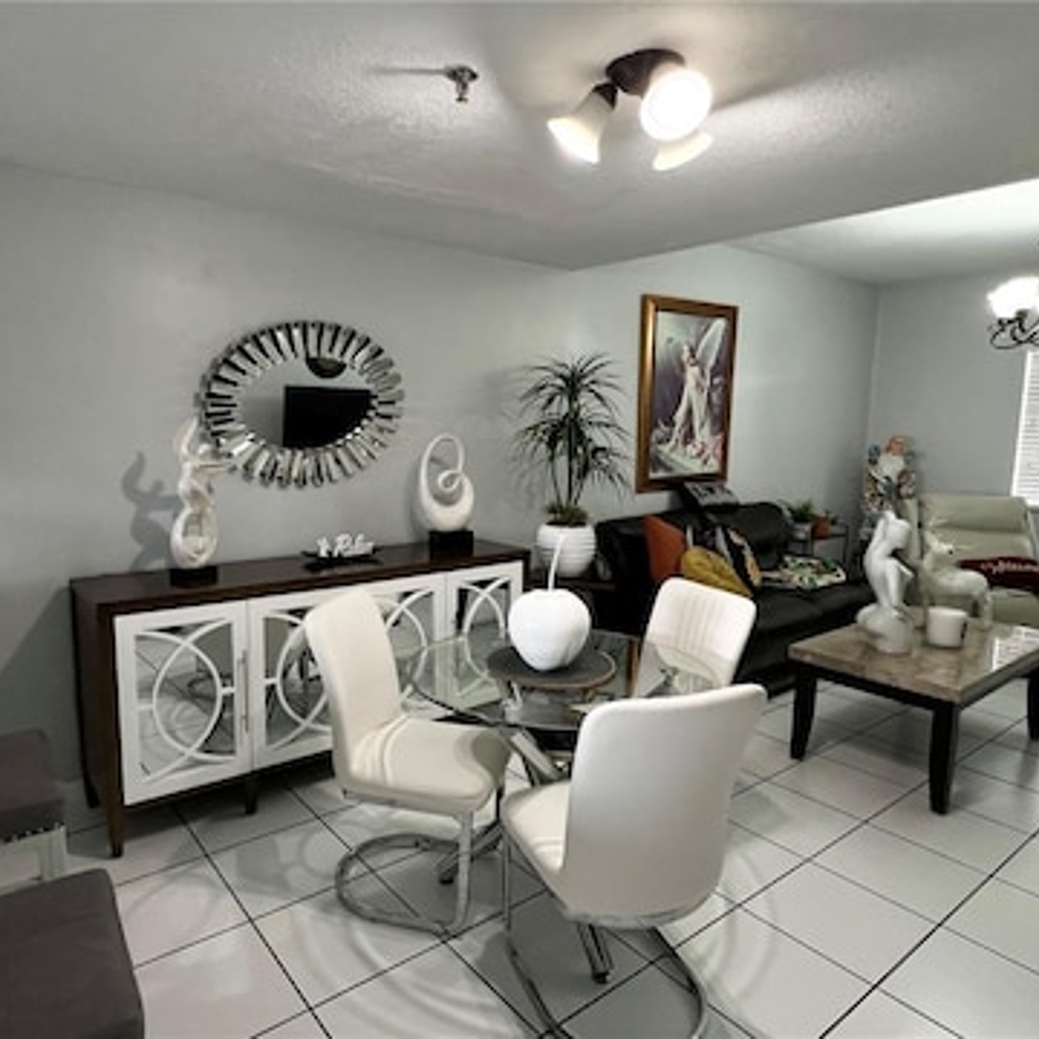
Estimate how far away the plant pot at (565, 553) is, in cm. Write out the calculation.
Edges: (535, 548), (596, 548)
True span ≈ 29.9 cm
Apparent span = 596 − 535 = 61 px
Focal length ≈ 730 px
Distance = focal length × true span / apparent span = 730 × 29.9 / 61 = 357.8 cm
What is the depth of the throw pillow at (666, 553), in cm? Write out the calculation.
Edges: (651, 514), (660, 584)
True span ≈ 35.2 cm
Apparent span = √((660 − 651)² + (584 − 514)²) = 71 px
Distance = focal length × true span / apparent span = 730 × 35.2 / 71 = 361.9 cm
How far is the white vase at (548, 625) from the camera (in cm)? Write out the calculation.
Edges: (548, 588), (548, 672)
True span ≈ 23.4 cm
Apparent span = 672 − 588 = 84 px
Distance = focal length × true span / apparent span = 730 × 23.4 / 84 = 203.4 cm
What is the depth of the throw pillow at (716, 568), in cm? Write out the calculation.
Edges: (679, 565), (752, 589)
True span ≈ 37.8 cm
Apparent span = √((752 − 679)² + (589 − 565)²) = 77 px
Distance = focal length × true span / apparent span = 730 × 37.8 / 77 = 358.4 cm
